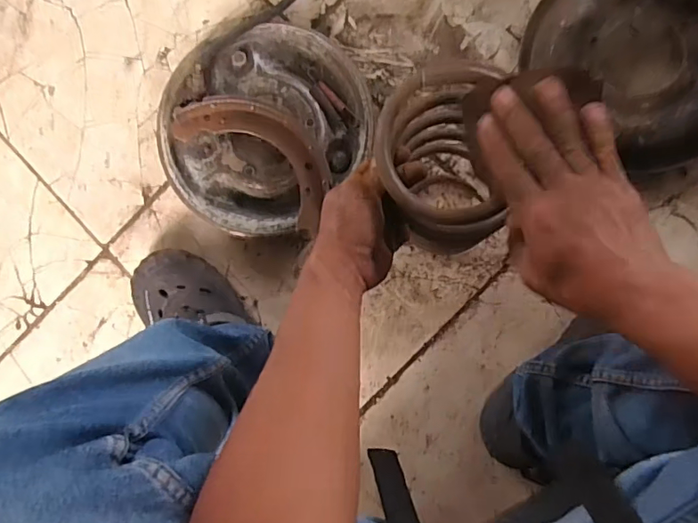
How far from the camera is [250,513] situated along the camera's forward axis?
27.2 cm

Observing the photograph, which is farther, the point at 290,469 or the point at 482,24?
the point at 482,24

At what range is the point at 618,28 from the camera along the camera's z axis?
0.636 m

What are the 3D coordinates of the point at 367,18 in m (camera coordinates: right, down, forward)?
(0.025, -0.328, 0.696)

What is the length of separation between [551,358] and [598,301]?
8.77 inches

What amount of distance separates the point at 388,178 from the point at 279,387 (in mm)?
173

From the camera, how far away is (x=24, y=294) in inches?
29.41

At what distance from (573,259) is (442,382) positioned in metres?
0.374

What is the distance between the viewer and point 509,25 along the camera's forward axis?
2.196 feet

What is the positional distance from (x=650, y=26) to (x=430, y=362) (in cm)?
49.4

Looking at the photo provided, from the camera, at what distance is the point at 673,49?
0.632m

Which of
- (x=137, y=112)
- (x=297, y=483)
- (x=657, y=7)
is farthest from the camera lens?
(x=137, y=112)

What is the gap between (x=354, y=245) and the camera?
39.9 cm

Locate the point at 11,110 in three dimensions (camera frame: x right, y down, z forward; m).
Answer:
(-0.500, -0.223, 0.765)

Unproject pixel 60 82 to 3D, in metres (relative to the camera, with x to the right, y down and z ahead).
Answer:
(-0.418, -0.259, 0.748)

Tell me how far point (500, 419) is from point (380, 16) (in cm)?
53.6

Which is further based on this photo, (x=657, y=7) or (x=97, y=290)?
(x=97, y=290)

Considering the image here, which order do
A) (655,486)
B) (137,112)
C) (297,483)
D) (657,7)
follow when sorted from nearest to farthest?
1. (297,483)
2. (655,486)
3. (657,7)
4. (137,112)

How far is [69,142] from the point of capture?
742mm

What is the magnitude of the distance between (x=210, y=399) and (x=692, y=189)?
0.607 meters

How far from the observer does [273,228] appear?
2.159ft

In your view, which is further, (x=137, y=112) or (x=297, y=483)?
(x=137, y=112)

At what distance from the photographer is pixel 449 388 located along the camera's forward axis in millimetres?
662
